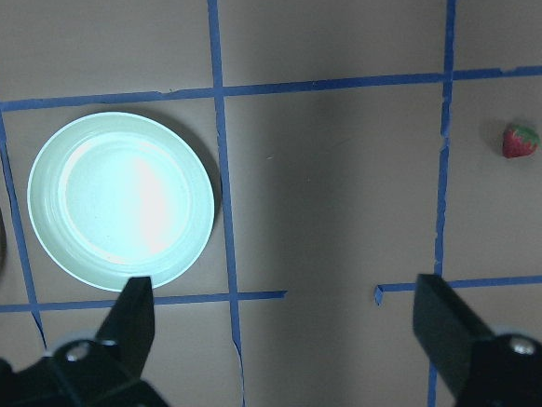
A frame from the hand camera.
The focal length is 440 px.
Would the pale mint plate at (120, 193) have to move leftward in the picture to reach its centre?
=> no
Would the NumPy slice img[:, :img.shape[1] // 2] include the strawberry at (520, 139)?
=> no
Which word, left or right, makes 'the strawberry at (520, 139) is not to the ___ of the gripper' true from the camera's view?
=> left
